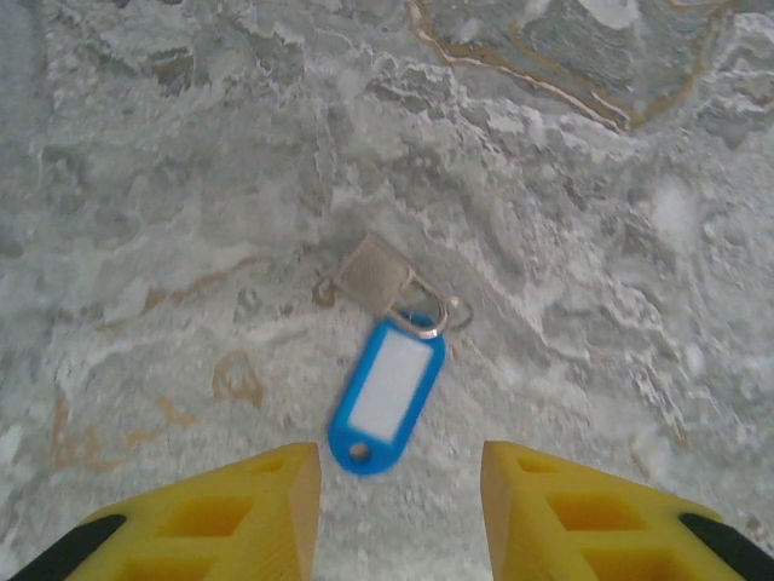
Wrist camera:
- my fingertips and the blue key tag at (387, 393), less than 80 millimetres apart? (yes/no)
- yes
